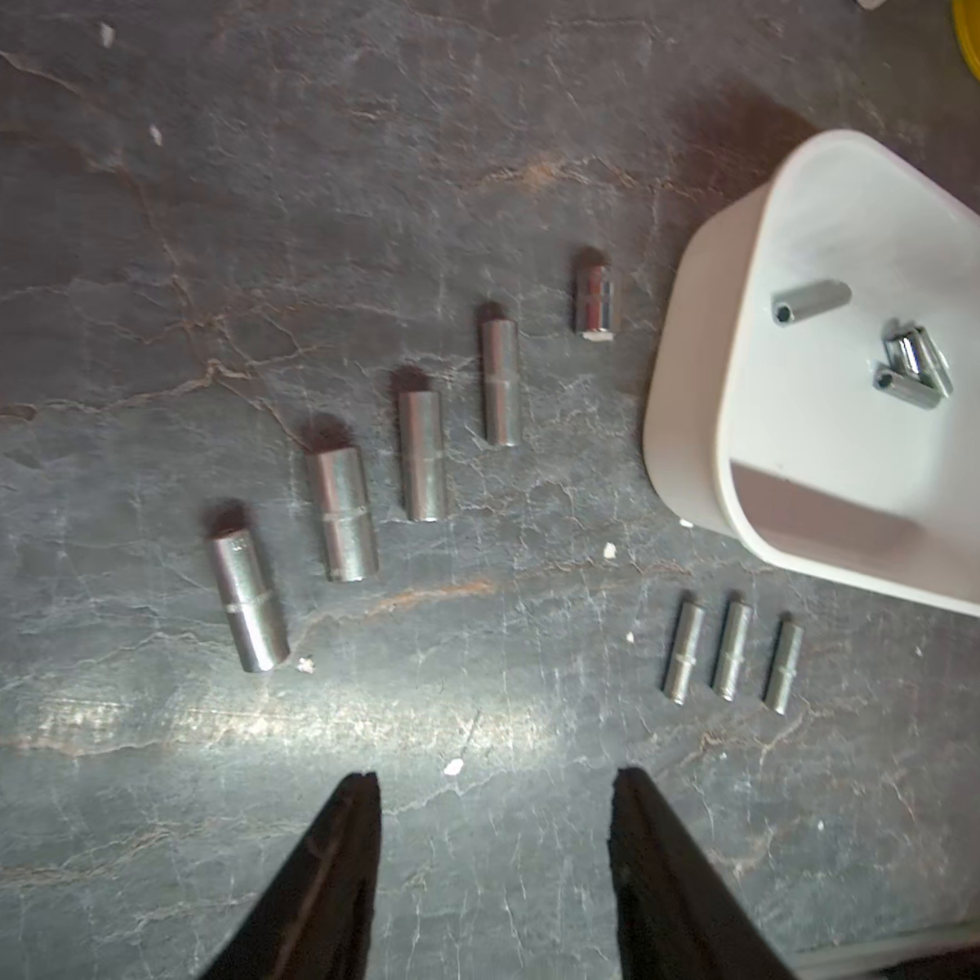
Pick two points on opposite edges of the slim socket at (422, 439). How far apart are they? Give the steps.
Real size ≈ 4.7 cm
Edges: (420, 391), (426, 521)
Size in the image = √((426 − 420)² + (521 − 391)²) = 130 px
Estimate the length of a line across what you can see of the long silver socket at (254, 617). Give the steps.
Real size ≈ 4.8 cm
Edges: (228, 531), (270, 669)
Size in the image = √((270 − 228)² + (669 − 531)²) = 144 px
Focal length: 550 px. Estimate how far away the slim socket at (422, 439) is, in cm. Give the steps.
Depth = focal length × real size ÷ size in the image = 550 × 4.7 ÷ 130 = 19.9 cm
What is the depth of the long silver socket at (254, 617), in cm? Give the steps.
Depth = focal length × real size ÷ size in the image = 550 × 4.8 ÷ 144 = 18.3 cm
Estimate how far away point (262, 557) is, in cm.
20.7
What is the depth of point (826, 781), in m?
0.34
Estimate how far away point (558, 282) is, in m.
0.24
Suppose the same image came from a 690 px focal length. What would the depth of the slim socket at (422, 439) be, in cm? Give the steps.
Depth = focal length × real size ÷ size in the image = 690 × 4.7 ÷ 130 = 24.9 cm
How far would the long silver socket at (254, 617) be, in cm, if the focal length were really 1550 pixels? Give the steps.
Depth = focal length × real size ÷ size in the image = 1550 × 4.8 ÷ 144 = 51.7 cm
